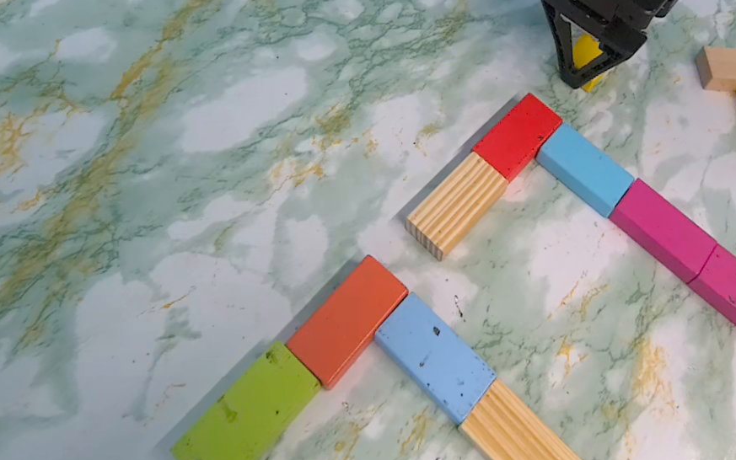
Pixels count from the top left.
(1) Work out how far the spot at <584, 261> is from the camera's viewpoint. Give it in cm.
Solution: 32.9 cm
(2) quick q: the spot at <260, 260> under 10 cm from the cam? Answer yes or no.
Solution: no
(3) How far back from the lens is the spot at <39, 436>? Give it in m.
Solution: 0.300 m
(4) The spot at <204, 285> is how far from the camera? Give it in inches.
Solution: 12.9 in
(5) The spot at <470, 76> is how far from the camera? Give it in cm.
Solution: 38.2 cm
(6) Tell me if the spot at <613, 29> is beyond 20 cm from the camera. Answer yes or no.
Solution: yes
